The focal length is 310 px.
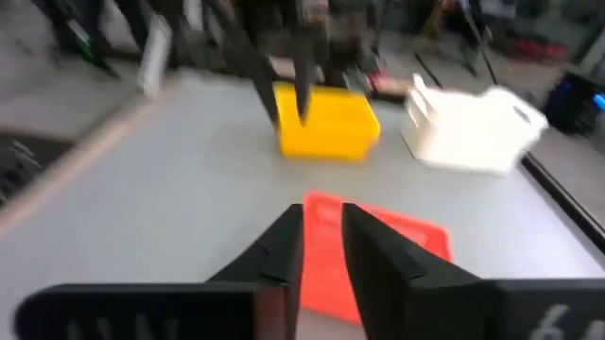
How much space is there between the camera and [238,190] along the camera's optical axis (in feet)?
1.258

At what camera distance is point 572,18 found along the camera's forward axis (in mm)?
3579

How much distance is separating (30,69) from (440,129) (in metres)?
3.004

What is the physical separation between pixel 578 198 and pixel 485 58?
413.4cm

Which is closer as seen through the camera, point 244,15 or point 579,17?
point 244,15

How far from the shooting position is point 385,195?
1.369ft

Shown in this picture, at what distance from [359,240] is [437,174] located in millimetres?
434

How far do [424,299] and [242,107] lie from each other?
53.3 cm

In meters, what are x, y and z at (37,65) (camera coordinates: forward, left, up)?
(2.388, 2.065, 0.801)

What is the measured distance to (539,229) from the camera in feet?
1.328

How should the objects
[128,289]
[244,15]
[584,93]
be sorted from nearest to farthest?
1. [128,289]
2. [244,15]
3. [584,93]

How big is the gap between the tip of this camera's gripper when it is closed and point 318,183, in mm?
306

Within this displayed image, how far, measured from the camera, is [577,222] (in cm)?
42.8

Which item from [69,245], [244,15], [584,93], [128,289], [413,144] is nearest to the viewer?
[128,289]

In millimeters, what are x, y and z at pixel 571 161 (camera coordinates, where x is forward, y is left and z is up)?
(2275, -2016, 44)

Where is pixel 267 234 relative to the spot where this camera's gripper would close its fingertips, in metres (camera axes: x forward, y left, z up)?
(-0.029, 0.019, 0.001)

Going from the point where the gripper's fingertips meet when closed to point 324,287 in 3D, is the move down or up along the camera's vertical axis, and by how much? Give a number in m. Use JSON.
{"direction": "down", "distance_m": 0.092}

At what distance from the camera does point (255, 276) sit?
60 millimetres

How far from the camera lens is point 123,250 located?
0.294 meters

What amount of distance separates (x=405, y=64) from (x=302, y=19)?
3.432m

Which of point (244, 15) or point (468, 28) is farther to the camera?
point (468, 28)

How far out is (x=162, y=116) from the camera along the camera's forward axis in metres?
0.493

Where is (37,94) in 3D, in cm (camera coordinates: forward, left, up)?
(205.8, 178.0, 49.3)

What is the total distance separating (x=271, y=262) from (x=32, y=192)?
39.2cm

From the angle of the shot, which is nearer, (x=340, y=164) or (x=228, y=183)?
(x=228, y=183)

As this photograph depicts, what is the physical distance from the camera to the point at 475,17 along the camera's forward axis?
349.6 cm

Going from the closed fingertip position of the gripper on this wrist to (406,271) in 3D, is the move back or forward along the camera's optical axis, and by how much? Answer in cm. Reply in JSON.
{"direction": "back", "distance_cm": 4.6}
